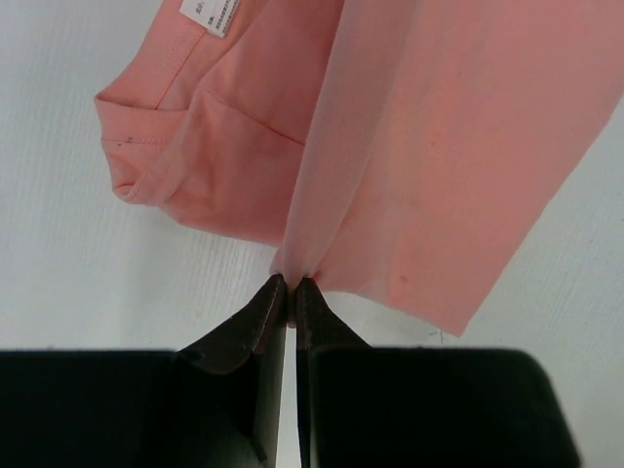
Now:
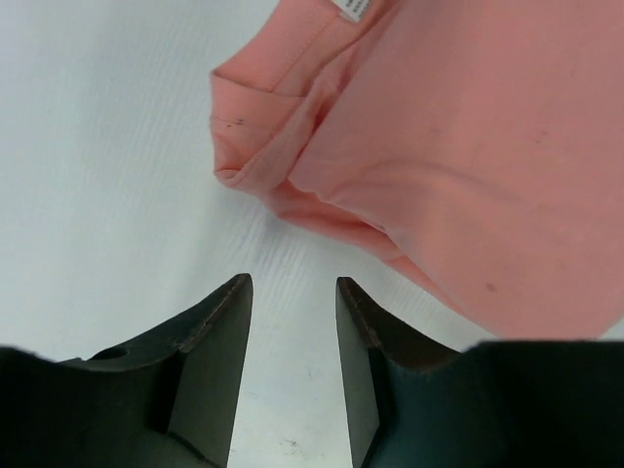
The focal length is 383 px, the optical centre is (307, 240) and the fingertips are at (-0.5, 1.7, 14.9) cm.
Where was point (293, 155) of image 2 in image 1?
[183, 165]
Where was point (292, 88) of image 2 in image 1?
[175, 103]
